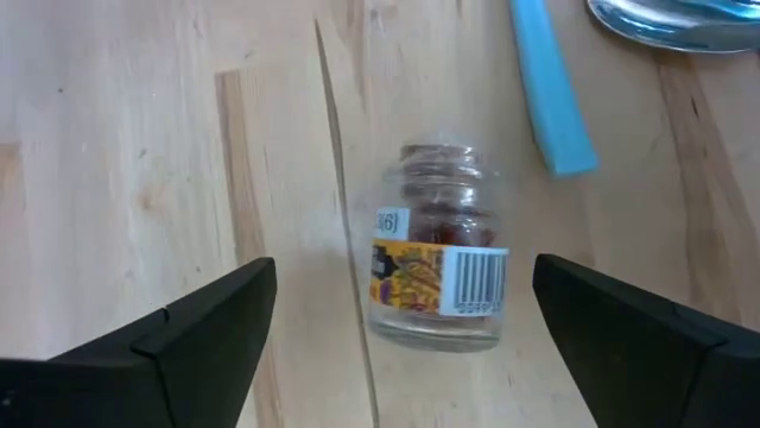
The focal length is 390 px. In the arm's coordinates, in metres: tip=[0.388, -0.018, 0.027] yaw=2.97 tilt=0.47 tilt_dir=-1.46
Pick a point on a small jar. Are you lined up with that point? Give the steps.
Small jar: at (439, 265)
Where the gripper would land: (416, 277)
Error right in the image ≈ 0.007 m
Error up in the image ≈ 0.003 m
Image right, in the arm's axes = (cos(yaw), sin(yaw)) = (cos(2.97), sin(2.97)) = (-0.985, 0.171)
Image up, in the arm's axes = (-sin(yaw), cos(yaw)) = (-0.171, -0.985)
Move = error right * image right + error up * image up = 0.007 * (-0.985, 0.171) + 0.003 * (-0.171, -0.985) = (-0.007, -0.002) m
New position = tip + move = (0.388, -0.018) + (-0.007, -0.002) = (0.381, -0.020) m
Distance to move = sqrt((-0.007)^2 + (-0.002)^2) = 0.007 m
Lined up (within 0.02 m)? 0.007 < 0.02, so yes
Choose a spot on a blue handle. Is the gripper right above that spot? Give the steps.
Blue handle: at (571, 158)
Where the gripper would land: (416, 277)
Error right in the image ≈ 0.049 m
Error up in the image ≈ 0.037 m
Image right, in the arm's axes = (cos(yaw), sin(yaw)) = (cos(2.97), sin(2.97)) = (-0.985, 0.171)
Image up, in the arm's axes = (-sin(yaw), cos(yaw)) = (-0.171, -0.985)
Move = error right * image right + error up * image up = 0.049 * (-0.985, 0.171) + 0.037 * (-0.171, -0.985) = (-0.055, -0.028) m
New position = tip + move = (0.388, -0.018) + (-0.055, -0.028) = (0.333, -0.046) m
Distance to move = sqrt((-0.055)^2 + (-0.028)^2) = 0.062 m
Lined up (within 0.02 m)? 0.062 >= 0.02, so no
